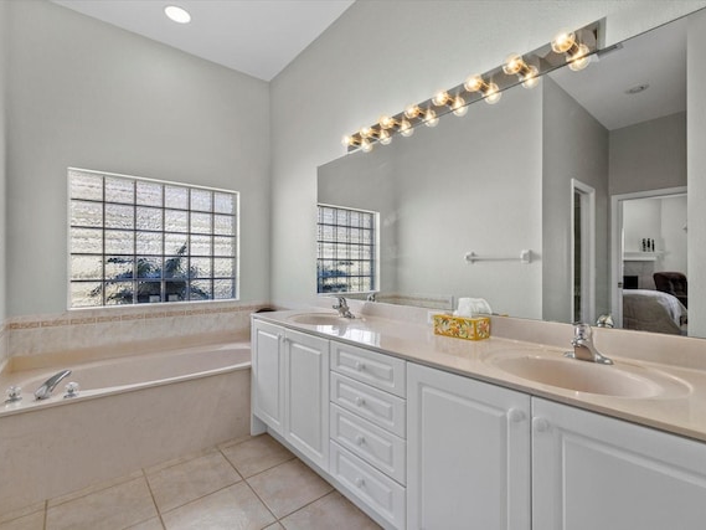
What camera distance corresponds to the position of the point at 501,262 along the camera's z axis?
1.68 metres

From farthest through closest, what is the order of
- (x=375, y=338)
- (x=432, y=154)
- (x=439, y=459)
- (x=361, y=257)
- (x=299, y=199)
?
(x=299, y=199), (x=361, y=257), (x=432, y=154), (x=375, y=338), (x=439, y=459)

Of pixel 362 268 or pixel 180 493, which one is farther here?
pixel 362 268

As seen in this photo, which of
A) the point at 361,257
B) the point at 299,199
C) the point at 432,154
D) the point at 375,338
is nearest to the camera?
the point at 375,338

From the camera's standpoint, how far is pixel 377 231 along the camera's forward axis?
239cm

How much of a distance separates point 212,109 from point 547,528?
3606 millimetres

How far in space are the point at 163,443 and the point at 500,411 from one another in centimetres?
217

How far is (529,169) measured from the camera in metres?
1.59

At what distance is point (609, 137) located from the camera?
1.37 metres

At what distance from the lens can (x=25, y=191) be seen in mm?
2386

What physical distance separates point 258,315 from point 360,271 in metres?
0.79

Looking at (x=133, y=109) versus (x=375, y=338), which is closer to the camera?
(x=375, y=338)

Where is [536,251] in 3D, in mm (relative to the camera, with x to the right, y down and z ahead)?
(843, -63, 1560)

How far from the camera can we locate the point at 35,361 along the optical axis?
8.05ft

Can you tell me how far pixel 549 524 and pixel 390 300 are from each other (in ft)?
4.80

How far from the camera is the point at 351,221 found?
2589 millimetres

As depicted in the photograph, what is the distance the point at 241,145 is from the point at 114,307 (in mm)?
1790

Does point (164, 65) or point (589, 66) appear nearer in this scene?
point (589, 66)

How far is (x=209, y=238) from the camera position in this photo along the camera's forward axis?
3.30 meters

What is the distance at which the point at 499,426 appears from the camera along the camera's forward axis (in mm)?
1062

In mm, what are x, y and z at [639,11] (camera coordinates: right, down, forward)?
(1075, -948, 1268)

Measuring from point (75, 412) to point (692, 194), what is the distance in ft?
10.0

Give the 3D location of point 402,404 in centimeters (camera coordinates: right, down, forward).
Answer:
(20, 56, 138)
